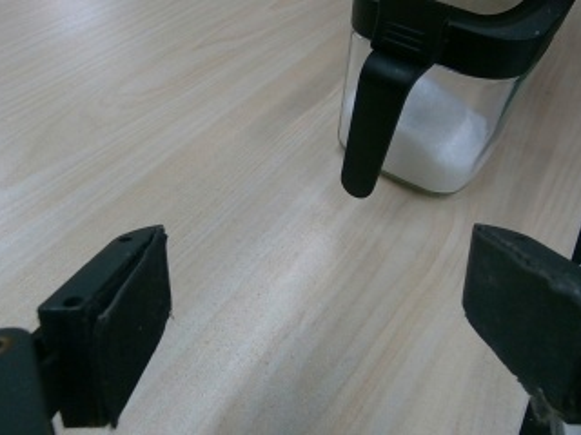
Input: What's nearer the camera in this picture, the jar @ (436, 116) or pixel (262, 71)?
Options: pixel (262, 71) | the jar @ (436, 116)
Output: the jar @ (436, 116)
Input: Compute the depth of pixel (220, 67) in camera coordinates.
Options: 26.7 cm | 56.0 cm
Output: 26.7 cm
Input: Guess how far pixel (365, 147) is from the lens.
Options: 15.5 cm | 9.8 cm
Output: 15.5 cm
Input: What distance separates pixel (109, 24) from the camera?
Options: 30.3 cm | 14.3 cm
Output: 30.3 cm
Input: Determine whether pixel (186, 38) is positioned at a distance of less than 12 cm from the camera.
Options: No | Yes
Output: No
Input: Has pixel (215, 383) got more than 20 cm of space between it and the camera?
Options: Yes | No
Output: No
